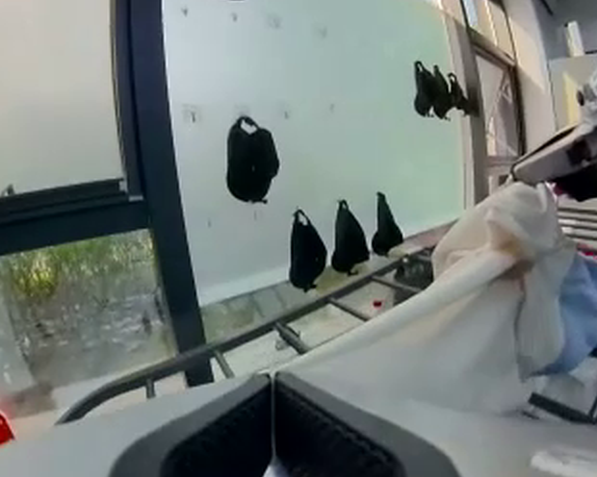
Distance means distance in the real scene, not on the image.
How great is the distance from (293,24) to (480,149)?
1.235 metres

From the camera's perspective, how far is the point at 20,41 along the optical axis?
0.451 m

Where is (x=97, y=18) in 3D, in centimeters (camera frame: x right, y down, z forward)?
(-51.1, -58.6, 54.2)

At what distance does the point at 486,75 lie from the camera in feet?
5.599

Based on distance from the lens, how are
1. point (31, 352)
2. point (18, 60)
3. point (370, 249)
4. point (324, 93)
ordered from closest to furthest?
point (18, 60) → point (31, 352) → point (324, 93) → point (370, 249)

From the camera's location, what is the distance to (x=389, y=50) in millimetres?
1125

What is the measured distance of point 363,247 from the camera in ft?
3.556

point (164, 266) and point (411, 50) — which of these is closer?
point (164, 266)

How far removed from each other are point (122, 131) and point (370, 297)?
100.0 cm

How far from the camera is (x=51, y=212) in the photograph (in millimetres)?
497

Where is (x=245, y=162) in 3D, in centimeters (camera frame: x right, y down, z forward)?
(-15.1, -22.2, 81.5)

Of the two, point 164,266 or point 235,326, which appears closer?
point 164,266

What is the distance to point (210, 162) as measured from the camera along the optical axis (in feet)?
2.513

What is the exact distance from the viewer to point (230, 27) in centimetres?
73.7

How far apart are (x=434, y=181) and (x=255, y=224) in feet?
3.260

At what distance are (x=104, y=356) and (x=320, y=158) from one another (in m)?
0.917

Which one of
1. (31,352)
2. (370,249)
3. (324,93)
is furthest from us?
(370,249)

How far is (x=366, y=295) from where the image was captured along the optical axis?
112.5cm

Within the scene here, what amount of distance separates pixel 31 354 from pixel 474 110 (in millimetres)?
2194

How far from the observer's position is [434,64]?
1.327m

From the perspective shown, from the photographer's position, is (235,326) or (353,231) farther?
(353,231)

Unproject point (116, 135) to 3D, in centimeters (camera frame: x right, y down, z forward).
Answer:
(-44.5, -25.8, 61.2)

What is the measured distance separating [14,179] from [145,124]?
361 millimetres
